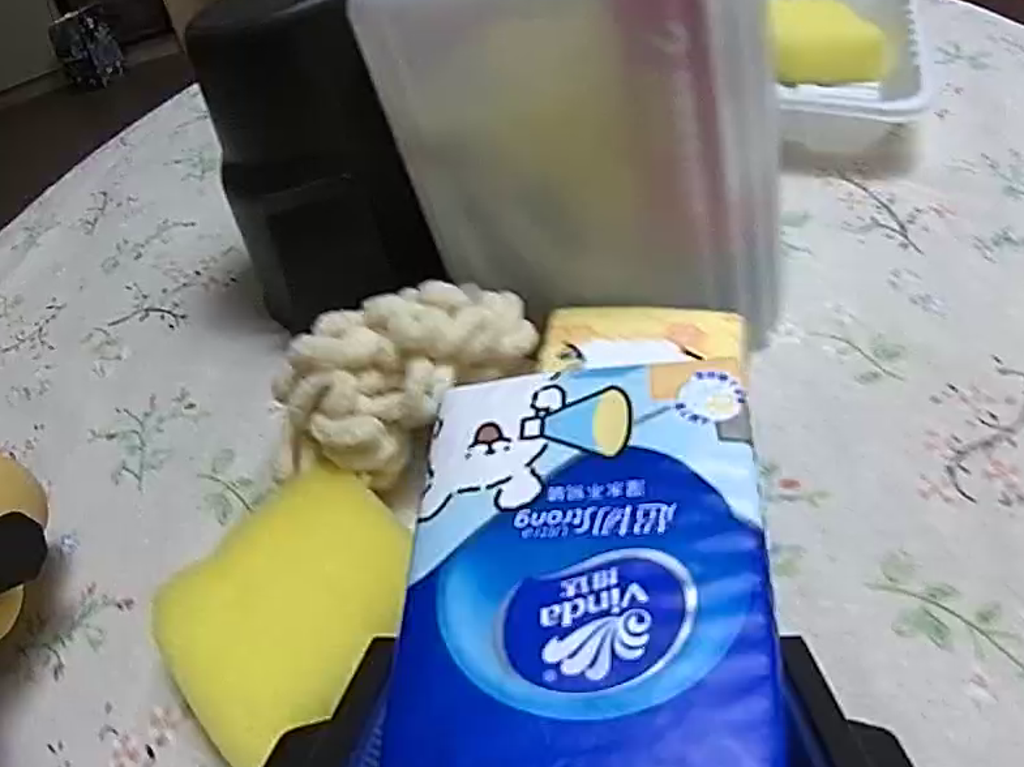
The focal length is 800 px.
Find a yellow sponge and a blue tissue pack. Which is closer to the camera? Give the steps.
Yellow sponge: at (266, 628), depth ~ 16.6 cm
Blue tissue pack: at (585, 703), depth ~ 9.7 cm
Depths: 9.7 < 16.6
Answer: blue tissue pack
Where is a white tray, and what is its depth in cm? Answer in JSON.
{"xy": [825, 115], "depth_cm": 27.4}
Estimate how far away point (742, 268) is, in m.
0.211
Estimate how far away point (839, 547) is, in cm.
19.0
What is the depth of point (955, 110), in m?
0.321
